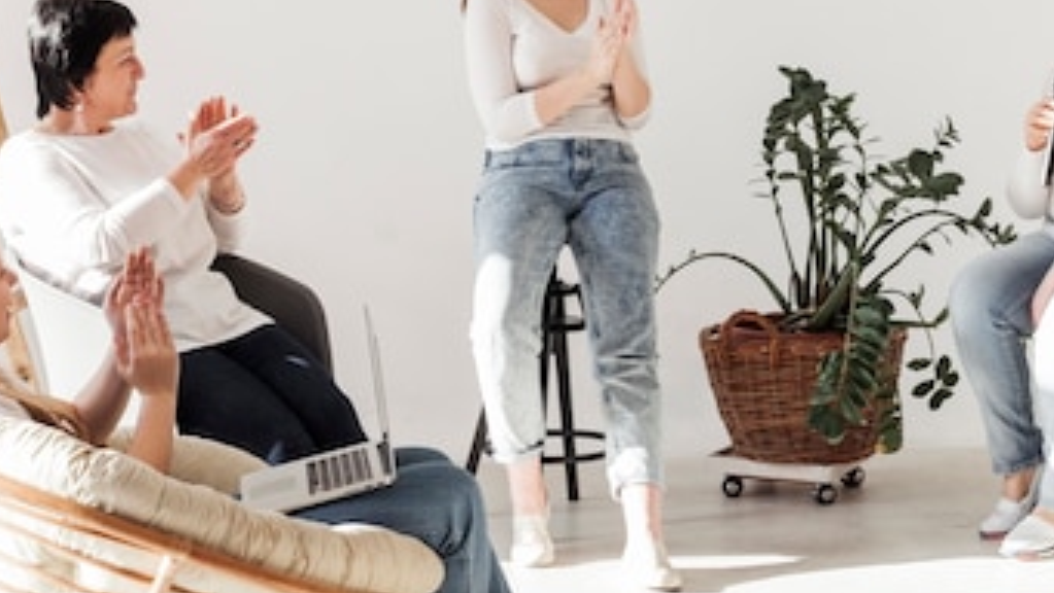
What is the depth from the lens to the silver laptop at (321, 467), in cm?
397.7
